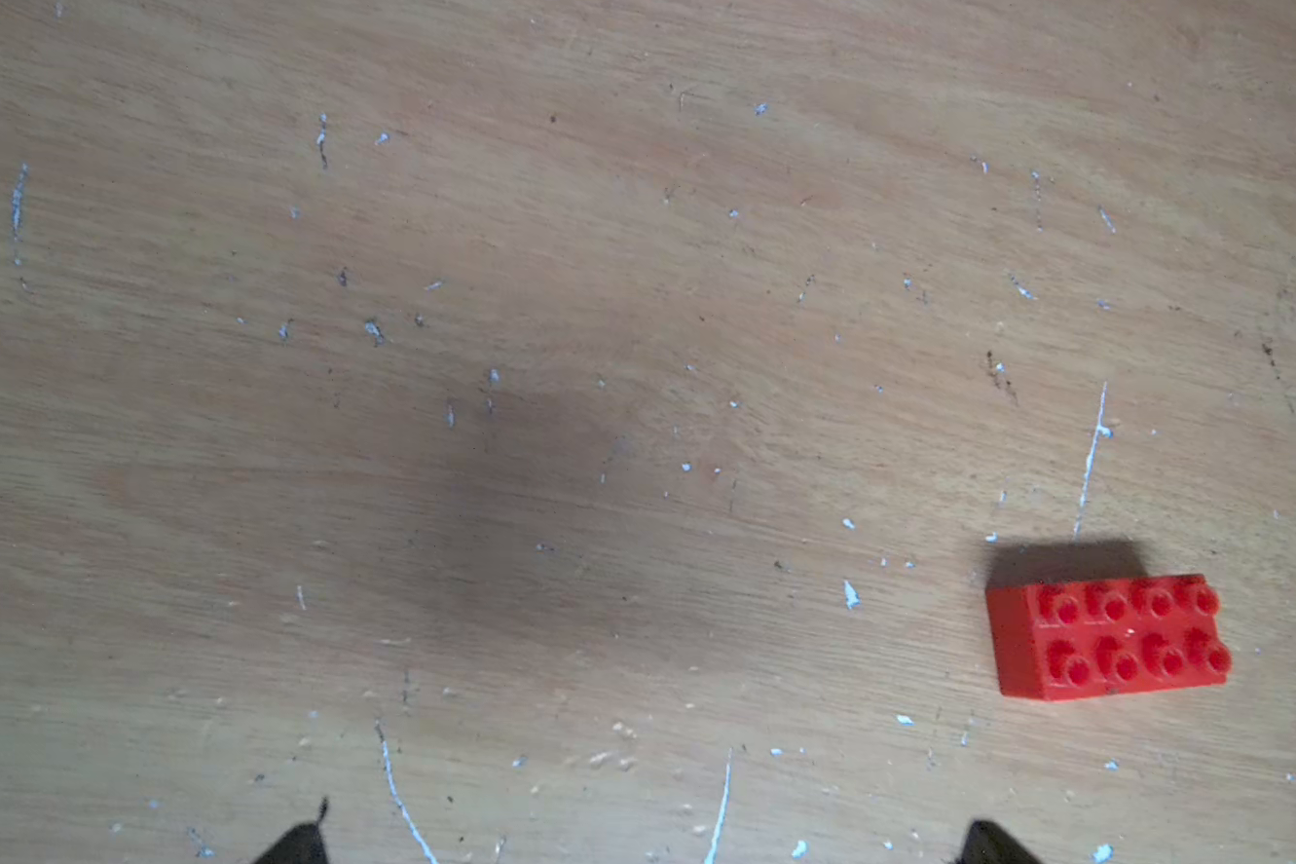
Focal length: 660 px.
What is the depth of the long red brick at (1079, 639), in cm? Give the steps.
Real size ~ 6.8 cm
Edge pixels: (993, 647), (1217, 628)
Size in pixels = sqrt((1217 - 993)**2 + (647 - 628)**2) = 225 px
Distance from the camera = focal length * real size / size in pixels = 660 * 6.8 / 225 = 19.9 cm
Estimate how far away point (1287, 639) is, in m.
0.230
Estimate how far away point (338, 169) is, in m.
0.206
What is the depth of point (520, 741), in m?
0.184
